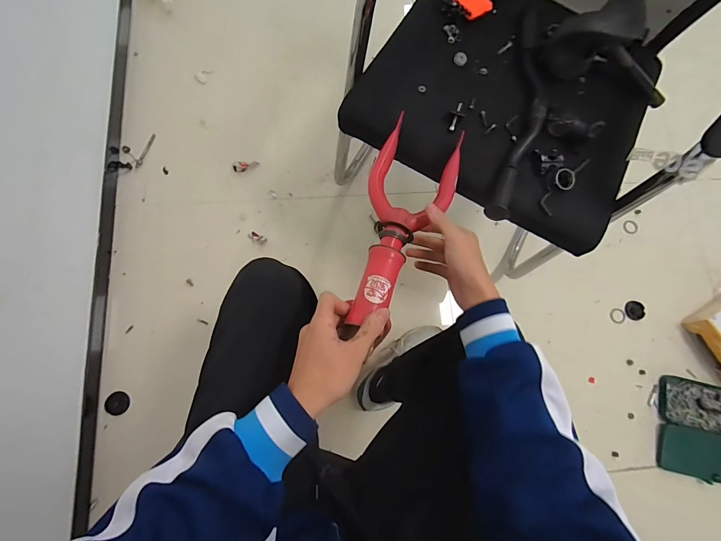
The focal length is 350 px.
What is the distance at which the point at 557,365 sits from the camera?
38.33 inches

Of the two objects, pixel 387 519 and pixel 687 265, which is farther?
pixel 687 265

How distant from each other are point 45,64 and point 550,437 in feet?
3.871

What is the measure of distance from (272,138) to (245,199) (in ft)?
0.668

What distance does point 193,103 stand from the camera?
103.2 centimetres

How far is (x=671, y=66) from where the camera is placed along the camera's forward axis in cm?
118.4

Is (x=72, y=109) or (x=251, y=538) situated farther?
(x=72, y=109)

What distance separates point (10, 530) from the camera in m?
0.708

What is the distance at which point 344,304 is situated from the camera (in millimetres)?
407

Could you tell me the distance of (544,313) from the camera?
3.255 ft

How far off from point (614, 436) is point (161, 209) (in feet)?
4.575

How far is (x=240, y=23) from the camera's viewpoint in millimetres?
1091

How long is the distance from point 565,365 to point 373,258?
83.2 cm

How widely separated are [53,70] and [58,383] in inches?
27.95

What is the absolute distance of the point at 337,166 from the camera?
2.798 feet

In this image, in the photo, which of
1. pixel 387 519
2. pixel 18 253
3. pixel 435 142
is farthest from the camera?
pixel 18 253

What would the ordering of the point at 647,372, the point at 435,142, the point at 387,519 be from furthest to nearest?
the point at 647,372 > the point at 435,142 > the point at 387,519

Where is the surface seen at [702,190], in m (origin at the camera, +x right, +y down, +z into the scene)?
(1.055, -0.248, 1.046)

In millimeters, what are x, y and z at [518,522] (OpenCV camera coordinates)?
(127, 201, 284)

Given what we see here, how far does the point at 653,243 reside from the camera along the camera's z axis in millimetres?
980

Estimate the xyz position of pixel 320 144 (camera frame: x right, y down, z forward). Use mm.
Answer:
(-117, -375, 1019)

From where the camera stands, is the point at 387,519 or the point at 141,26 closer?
the point at 387,519

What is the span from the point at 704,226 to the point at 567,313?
0.513 meters
